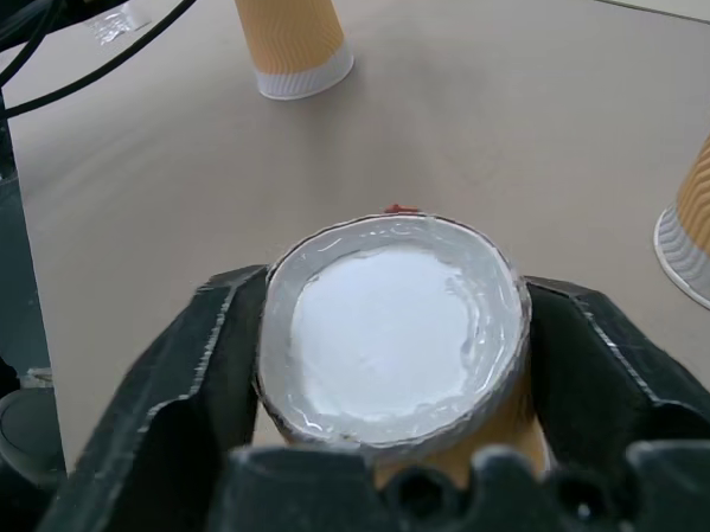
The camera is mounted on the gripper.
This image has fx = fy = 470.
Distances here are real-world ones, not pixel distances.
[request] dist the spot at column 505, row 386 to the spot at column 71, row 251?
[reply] 26.2 centimetres
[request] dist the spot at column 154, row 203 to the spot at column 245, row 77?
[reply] 13.8 centimetres
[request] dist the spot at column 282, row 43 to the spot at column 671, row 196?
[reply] 23.3 centimetres
